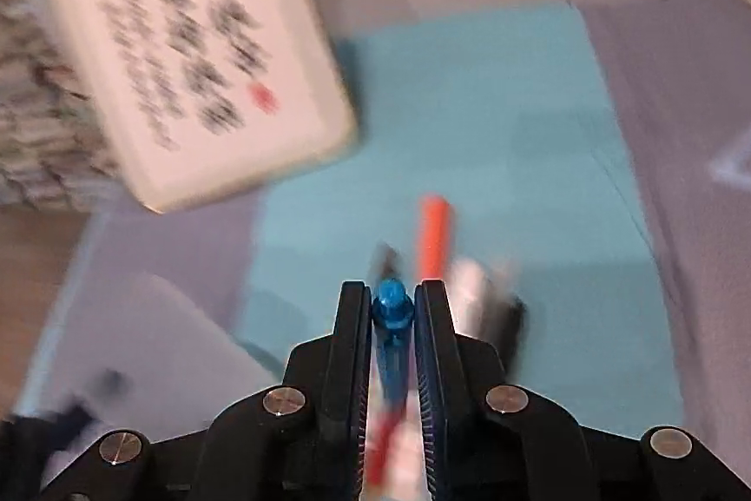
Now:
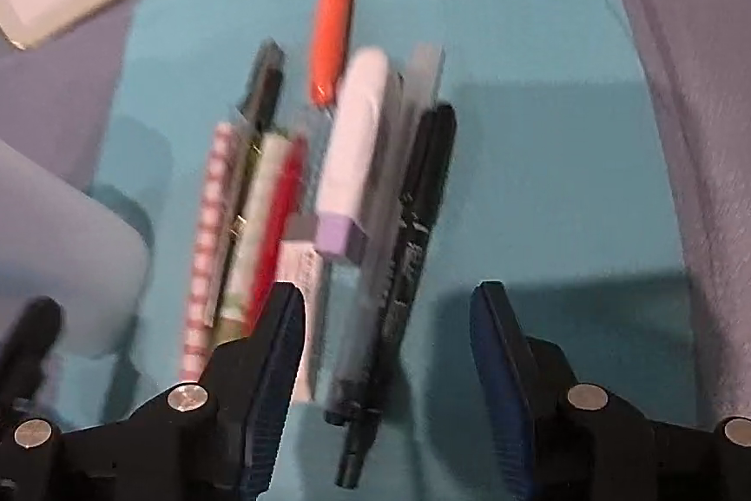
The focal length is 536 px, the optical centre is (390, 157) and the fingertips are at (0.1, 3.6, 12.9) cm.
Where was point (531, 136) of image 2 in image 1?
[579, 324]
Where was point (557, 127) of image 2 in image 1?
[597, 318]
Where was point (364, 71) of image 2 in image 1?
[463, 275]
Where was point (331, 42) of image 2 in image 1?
[433, 249]
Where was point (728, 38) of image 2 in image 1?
[724, 245]
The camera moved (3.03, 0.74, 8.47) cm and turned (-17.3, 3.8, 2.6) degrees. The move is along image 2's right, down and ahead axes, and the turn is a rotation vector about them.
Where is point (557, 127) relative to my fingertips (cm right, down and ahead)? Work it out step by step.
In image 1: (597, 318)
Lens distortion: too large to triangulate
Depth by eye: about 18.5 cm
Right of the camera: about 6.0 cm
Down from the camera: about -1.1 cm
From the fingertips = (right, down, depth) - fingertips = (6.0, -1.1, 18.5) - (0.1, 3.6, 12.9) = (5.9, -4.7, 5.6) cm
Between the fingers? no
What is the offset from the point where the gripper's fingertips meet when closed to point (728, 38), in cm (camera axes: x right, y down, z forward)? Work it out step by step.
In image 1: (724, 245)
Lens distortion: too large to triangulate
Depth by eye: about 18.1 cm
Right of the camera: about 13.7 cm
Down from the camera: about -4.8 cm
From the fingertips = (right, down, depth) - fingertips = (13.7, -4.8, 18.1) - (0.1, 3.6, 12.9) = (13.6, -8.4, 5.2) cm
Between the fingers? no
